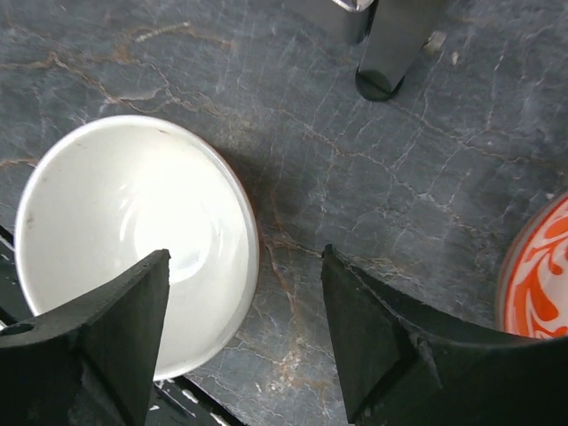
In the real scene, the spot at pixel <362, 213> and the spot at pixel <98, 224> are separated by 0.139 m, point to point.
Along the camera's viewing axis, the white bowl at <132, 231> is 0.206 m out.
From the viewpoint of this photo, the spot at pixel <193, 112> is 0.212 m away.
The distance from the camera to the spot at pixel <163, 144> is 0.187 m.
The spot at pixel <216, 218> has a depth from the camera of 0.203 m.
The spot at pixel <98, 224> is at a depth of 0.195 m.
